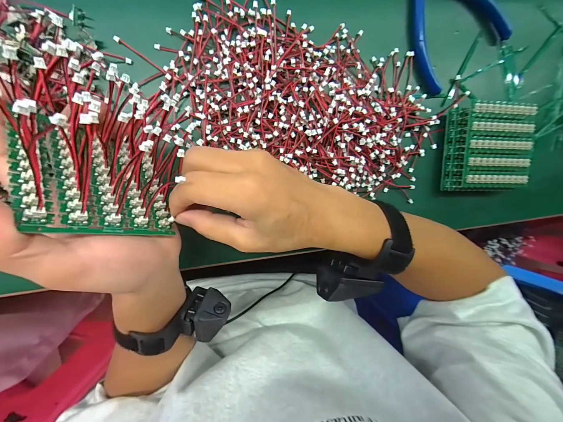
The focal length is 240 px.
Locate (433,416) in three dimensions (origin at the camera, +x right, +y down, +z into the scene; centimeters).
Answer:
(12.7, 17.3, 20.5)

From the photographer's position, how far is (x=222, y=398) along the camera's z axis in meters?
0.224

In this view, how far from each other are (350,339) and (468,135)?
0.267 metres

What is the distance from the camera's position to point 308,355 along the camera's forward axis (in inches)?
11.76

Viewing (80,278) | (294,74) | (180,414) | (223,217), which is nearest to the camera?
(80,278)

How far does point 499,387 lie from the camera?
0.627 feet

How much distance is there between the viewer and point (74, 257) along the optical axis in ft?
0.431

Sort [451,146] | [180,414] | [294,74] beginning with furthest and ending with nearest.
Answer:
[451,146] → [294,74] → [180,414]

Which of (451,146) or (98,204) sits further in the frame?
(451,146)

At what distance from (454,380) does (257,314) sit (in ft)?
0.780

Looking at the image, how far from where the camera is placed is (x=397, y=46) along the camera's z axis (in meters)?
0.254

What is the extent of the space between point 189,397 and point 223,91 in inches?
10.98

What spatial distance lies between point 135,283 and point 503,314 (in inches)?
12.42

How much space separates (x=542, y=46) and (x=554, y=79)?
0.042m

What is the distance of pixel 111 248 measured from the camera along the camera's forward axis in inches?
5.77

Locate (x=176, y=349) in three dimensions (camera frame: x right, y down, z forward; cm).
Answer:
(-11.2, 14.8, 26.0)

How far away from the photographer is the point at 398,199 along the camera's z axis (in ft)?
0.929

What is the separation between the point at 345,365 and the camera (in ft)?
0.931

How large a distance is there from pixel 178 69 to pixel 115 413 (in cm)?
31.7

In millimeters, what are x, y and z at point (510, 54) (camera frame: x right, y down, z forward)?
(258, -176, 274)

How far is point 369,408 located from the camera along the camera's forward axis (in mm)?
227

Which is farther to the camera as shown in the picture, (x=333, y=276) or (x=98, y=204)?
(x=333, y=276)

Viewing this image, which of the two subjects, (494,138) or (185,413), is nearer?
(185,413)
